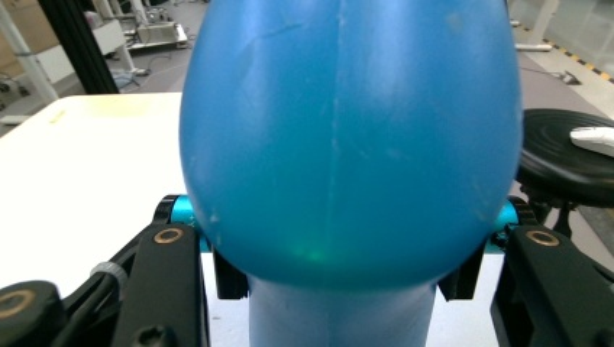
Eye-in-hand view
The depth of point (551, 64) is 1848 mm.
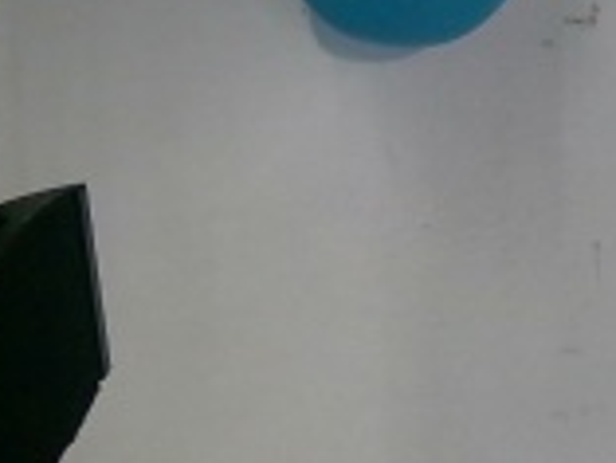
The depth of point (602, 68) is 332 mm.
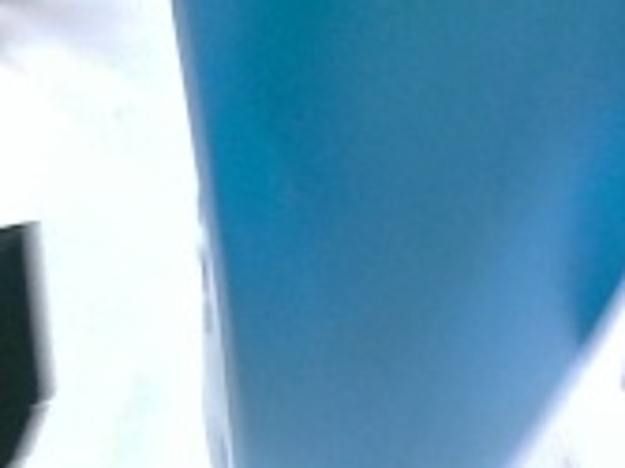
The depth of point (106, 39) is 333 mm.
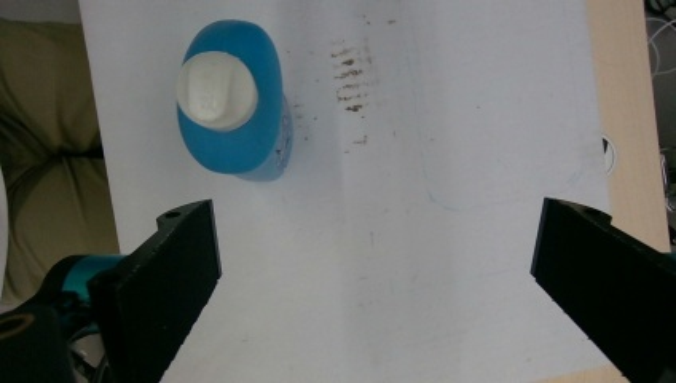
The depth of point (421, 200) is 352 mm.
